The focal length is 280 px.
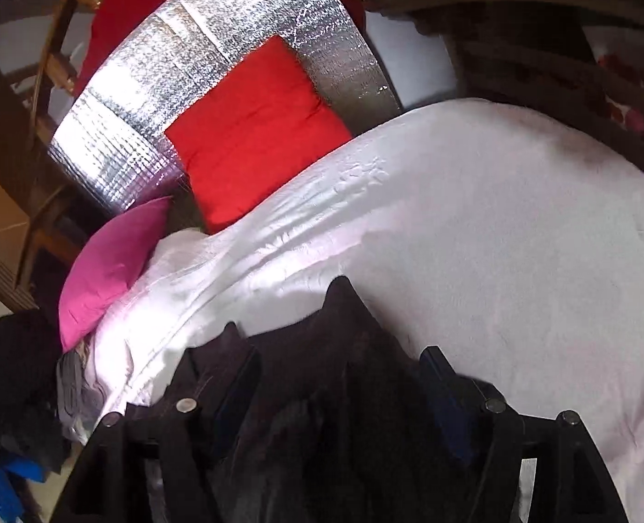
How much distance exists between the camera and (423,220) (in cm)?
29.2

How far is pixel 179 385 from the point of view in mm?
298

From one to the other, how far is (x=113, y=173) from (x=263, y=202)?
61.8cm

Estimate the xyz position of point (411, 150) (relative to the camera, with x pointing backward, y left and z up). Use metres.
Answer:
(-0.386, -0.131, 0.168)

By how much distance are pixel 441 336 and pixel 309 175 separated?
38.7cm

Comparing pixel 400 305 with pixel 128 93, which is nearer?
pixel 400 305

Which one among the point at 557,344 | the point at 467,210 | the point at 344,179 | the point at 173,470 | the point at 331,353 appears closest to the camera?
the point at 173,470

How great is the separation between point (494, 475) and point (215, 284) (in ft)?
1.462

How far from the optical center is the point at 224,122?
0.596 meters

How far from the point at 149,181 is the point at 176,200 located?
0.413ft

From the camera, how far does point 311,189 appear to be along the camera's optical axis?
1.509 ft

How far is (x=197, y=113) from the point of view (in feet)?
2.037

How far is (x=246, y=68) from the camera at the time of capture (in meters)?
0.567

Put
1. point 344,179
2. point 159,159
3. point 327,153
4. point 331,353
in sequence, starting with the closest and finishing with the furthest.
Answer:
point 331,353 → point 344,179 → point 327,153 → point 159,159

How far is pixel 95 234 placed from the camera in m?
0.581

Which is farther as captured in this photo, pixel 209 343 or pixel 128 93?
pixel 128 93

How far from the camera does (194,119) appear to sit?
2.053ft

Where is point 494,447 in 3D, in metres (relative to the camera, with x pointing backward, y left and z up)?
(-0.052, -0.045, -0.049)

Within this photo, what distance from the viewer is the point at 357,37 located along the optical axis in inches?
21.54

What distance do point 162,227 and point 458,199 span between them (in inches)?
26.32

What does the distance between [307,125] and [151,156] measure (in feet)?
1.701

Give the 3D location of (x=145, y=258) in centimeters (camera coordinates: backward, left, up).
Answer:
(-54.0, 39.2, 0.9)
